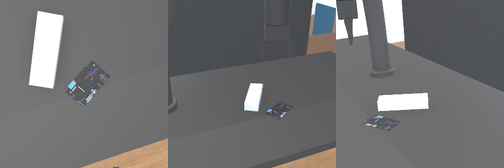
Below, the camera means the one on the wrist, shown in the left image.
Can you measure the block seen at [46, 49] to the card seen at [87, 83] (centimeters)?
Approx. 10.6cm.
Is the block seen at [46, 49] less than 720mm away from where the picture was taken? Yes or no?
Yes.
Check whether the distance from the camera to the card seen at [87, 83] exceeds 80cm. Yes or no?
No.
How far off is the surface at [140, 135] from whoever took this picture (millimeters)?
Approx. 372mm.
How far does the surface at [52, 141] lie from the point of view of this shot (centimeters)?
Approx. 36.1cm.
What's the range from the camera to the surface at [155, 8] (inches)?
Approx. 12.9in.
